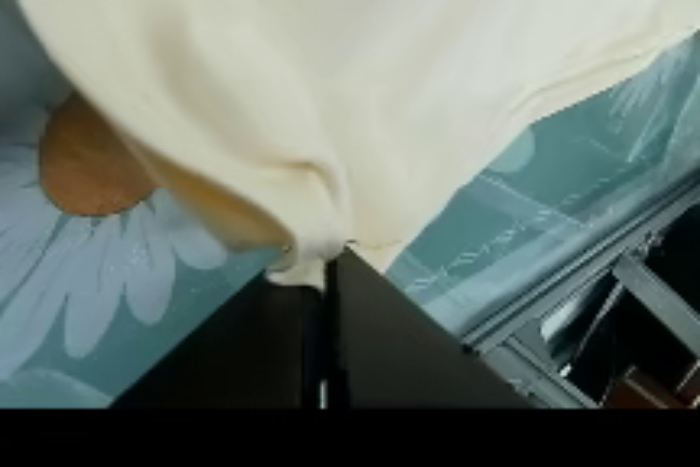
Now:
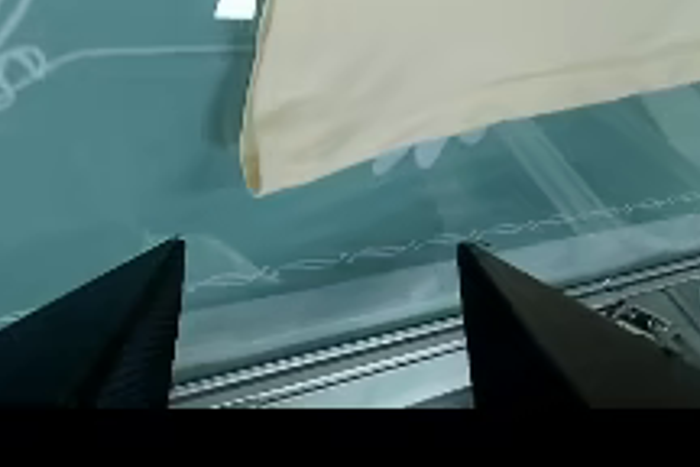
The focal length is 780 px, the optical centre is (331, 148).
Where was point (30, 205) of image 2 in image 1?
out of view
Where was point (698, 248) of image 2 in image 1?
[540, 271]
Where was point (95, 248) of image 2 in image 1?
out of view
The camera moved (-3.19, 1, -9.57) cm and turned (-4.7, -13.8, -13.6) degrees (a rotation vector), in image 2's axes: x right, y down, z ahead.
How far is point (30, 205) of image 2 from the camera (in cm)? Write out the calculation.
In image 1: out of view, so can't triangulate
Estimated depth ≈ 23.7 cm
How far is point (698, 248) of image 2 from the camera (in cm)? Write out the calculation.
In image 1: (540, 271)
Lens distortion: small
Corrected for the turn = (540, 271) rotated by (4.7, 13.8, 13.6) degrees = (722, 288)
Shift in y = 288 - 248 = 40 px
Pixels from centre = 288 - 148 = 140 px
Depth = (focal length · move down - pixels from centre · move ahead) / shift = (780 · 1 - 140 · (-9.57)) / 40 = (780 - (-1339.8)) / 40 = 2119.8 / 40 = 53.0 cm
